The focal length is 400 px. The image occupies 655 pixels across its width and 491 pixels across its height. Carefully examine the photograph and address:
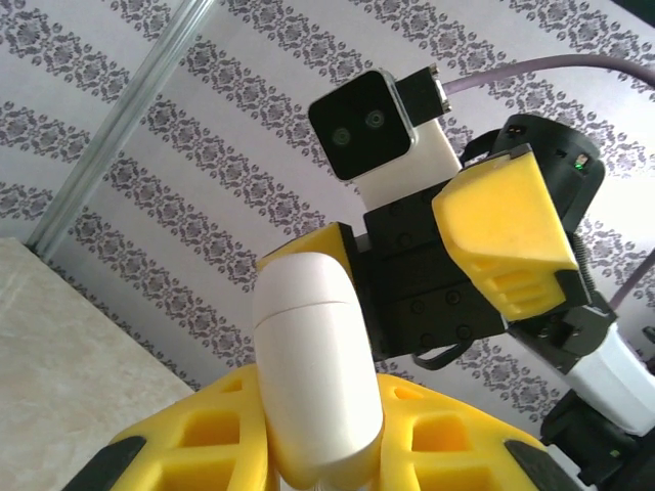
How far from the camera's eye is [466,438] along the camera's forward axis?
0.065m

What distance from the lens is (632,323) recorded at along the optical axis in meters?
0.661

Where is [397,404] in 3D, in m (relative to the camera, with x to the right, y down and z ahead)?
(0.014, 0.029, 0.075)

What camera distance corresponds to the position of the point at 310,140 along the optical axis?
72.6 centimetres

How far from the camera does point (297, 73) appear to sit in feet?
2.388

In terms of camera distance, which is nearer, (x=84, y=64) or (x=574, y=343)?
(x=574, y=343)

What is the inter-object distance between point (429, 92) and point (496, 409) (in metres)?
0.667

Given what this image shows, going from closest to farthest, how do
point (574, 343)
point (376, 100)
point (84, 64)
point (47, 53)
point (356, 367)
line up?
point (356, 367) → point (376, 100) → point (574, 343) → point (47, 53) → point (84, 64)

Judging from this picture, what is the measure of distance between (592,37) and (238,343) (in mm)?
808

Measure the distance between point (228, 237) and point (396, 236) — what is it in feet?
1.985

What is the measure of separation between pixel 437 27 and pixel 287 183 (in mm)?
378

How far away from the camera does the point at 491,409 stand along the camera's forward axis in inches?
27.17

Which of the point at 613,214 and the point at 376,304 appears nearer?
the point at 376,304

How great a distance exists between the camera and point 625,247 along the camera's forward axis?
2.152 ft

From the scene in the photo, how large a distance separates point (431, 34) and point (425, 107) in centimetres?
61.8

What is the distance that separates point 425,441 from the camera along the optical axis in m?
0.071

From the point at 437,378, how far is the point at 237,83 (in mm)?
645

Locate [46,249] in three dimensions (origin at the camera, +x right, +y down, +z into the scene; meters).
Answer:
(-0.545, 0.000, 0.793)

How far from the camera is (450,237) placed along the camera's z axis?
10.0 centimetres

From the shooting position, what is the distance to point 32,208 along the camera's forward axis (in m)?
0.739

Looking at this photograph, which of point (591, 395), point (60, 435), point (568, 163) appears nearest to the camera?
point (568, 163)

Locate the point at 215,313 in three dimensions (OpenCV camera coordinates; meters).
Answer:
(-0.199, 0.122, 0.761)

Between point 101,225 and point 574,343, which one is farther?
point 101,225
